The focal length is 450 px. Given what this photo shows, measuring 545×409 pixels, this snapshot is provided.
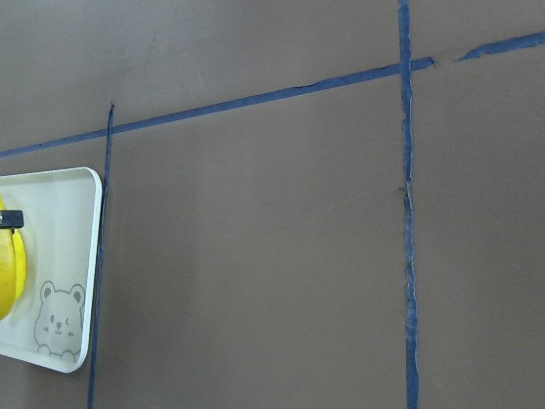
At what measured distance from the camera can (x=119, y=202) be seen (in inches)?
22.98

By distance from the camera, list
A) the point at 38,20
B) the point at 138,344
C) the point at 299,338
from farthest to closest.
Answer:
the point at 38,20 > the point at 138,344 > the point at 299,338

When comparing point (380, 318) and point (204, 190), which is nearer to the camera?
point (380, 318)

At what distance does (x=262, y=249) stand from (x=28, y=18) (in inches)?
24.66

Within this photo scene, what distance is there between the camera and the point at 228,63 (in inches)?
20.16

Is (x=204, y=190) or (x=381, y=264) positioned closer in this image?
(x=381, y=264)

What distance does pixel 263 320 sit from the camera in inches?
17.58

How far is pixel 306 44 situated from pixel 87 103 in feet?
1.163

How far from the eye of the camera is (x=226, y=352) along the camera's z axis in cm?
46.6

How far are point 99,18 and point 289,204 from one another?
17.18 inches

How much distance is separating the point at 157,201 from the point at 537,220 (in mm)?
399

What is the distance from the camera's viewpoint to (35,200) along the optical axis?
0.684 m

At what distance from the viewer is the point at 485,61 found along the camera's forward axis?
1.191ft

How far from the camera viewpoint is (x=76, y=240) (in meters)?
0.618

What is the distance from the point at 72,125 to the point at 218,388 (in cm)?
43.0

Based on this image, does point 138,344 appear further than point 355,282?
Yes

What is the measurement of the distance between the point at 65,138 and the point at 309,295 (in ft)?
1.497

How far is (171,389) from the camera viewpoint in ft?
1.639

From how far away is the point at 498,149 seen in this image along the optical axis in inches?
13.80

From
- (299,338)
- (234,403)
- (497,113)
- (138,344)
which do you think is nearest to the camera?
(497,113)

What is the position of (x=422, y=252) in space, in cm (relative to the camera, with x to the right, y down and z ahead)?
(12.3, 4.0, 37.3)

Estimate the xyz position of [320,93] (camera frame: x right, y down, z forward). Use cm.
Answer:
(4.7, -10.9, 44.2)

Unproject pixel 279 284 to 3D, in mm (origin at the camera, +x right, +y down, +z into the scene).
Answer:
(7, 78, 442)
